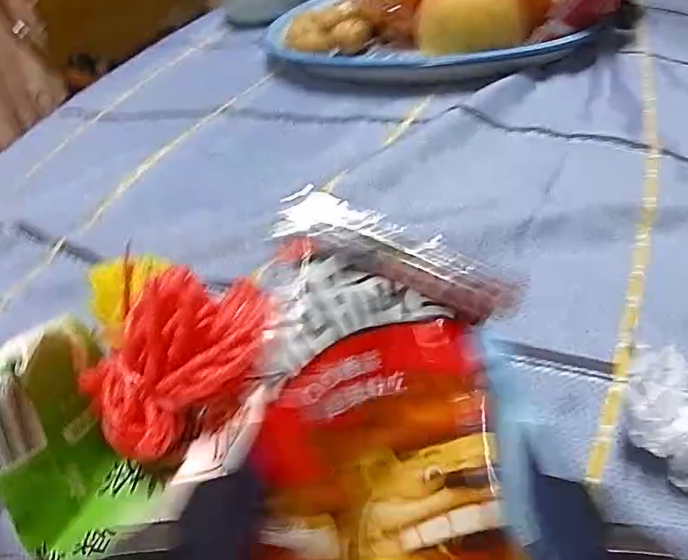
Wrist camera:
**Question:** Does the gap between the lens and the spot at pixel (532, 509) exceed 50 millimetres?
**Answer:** yes

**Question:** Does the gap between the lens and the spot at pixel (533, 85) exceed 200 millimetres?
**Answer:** yes

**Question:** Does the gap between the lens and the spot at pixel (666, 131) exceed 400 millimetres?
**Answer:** no

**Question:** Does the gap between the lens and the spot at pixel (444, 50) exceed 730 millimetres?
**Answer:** no

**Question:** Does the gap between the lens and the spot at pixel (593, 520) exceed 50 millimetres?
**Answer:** yes

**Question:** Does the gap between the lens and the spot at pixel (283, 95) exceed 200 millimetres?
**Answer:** yes

